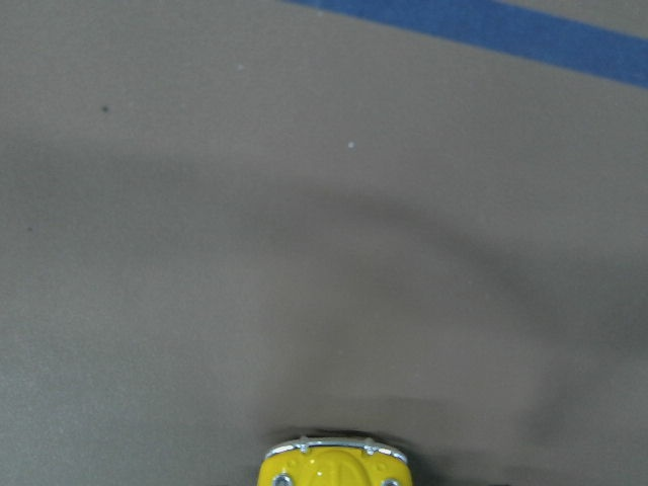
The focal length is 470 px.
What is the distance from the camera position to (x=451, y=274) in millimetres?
131

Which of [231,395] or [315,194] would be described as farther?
[231,395]

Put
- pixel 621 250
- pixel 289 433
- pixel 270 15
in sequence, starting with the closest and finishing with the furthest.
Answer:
pixel 270 15, pixel 621 250, pixel 289 433

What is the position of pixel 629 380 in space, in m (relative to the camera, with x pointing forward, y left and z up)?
(0.145, -0.094, -0.042)

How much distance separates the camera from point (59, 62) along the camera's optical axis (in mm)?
110

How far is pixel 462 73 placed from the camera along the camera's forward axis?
11.1 centimetres

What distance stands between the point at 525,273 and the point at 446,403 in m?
0.049

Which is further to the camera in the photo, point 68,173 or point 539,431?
point 539,431

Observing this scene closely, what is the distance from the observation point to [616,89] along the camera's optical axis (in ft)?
0.368

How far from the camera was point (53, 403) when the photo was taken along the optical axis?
0.148 m

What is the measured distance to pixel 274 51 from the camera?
10.9 cm

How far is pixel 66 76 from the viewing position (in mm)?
111

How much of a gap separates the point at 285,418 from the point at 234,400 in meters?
0.017

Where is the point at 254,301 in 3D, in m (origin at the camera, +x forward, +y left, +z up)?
(0.134, 0.020, -0.016)

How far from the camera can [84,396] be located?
14.6 centimetres

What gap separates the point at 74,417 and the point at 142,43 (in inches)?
4.58

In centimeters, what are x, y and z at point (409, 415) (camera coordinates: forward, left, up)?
(15.0, -2.7, -5.4)

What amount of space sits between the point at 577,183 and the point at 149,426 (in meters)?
0.146

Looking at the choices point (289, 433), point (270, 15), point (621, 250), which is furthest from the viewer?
point (289, 433)

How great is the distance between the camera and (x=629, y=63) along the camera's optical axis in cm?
11.0

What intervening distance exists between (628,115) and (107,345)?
154 mm

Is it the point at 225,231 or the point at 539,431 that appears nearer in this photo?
the point at 225,231

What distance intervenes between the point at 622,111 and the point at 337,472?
0.123 metres
